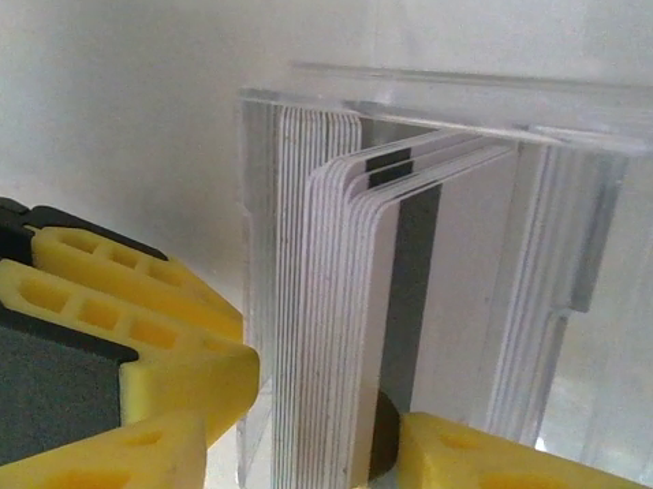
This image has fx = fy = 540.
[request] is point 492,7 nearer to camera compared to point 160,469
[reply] No
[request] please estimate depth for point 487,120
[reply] 12.5 cm
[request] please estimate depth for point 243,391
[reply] 12.5 cm
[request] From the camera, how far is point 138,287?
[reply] 13.3 cm
